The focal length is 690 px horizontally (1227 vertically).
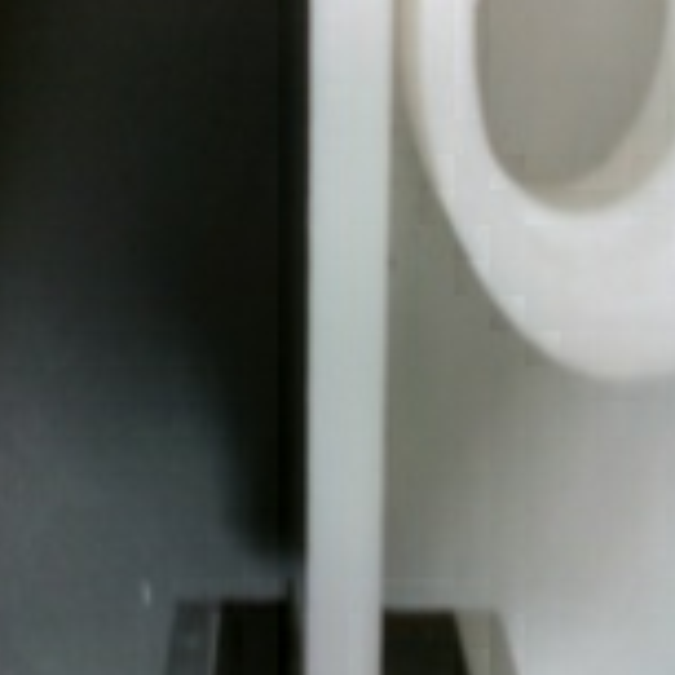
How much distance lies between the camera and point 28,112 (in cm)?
9.5

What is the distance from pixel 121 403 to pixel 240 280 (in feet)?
0.068

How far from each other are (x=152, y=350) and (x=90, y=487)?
16 mm

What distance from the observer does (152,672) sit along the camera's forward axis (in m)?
0.107

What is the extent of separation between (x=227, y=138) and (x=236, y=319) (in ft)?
0.048

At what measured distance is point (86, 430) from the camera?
10.2 cm

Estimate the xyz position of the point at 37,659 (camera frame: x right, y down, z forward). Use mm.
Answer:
(-47, 28, 107)

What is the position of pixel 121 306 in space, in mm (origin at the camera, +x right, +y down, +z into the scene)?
(-31, -2, 99)

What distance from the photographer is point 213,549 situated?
0.105m

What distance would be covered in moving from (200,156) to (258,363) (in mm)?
19

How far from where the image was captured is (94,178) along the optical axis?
0.097 meters

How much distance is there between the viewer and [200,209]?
0.098 metres

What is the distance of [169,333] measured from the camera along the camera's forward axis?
100mm

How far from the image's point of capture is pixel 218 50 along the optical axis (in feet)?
0.311

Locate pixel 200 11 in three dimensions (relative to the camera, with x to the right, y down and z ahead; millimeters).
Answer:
(-19, -25, 94)

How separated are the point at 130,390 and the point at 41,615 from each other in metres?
0.025

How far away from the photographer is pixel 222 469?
103mm

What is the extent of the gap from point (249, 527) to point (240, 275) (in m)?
0.022
